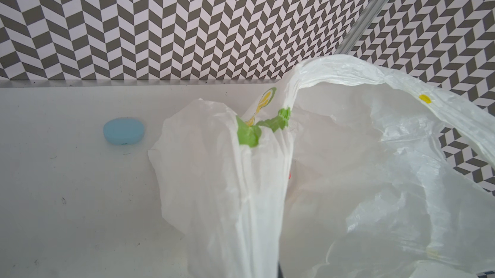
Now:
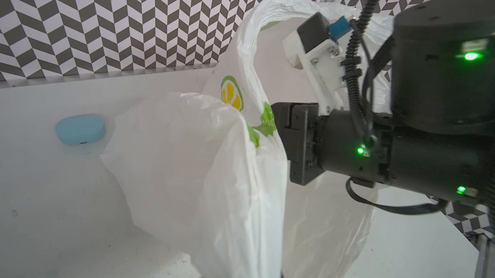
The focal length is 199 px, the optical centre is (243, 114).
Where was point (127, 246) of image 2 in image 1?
[155, 247]
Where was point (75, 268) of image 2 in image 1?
[111, 260]
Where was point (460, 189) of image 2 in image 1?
moved
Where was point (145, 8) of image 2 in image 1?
[190, 27]
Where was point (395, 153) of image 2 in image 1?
moved
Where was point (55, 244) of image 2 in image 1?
[95, 235]
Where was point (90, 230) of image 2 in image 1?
[125, 226]
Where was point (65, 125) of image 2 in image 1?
[111, 126]
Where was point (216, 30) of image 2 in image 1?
[248, 50]
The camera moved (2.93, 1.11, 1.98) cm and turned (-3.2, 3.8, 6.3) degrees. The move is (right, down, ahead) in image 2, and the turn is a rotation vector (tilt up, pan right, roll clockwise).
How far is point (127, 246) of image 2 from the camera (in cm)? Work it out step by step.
Match in image 1: (155, 247)
Lens distortion: small, but non-square pixels can throw off triangulation
Estimated depth ≈ 25.6 cm
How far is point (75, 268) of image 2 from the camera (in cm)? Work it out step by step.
Match in image 1: (111, 260)
Lens distortion: small, but non-square pixels can throw off triangulation
Estimated depth ≈ 22.9 cm
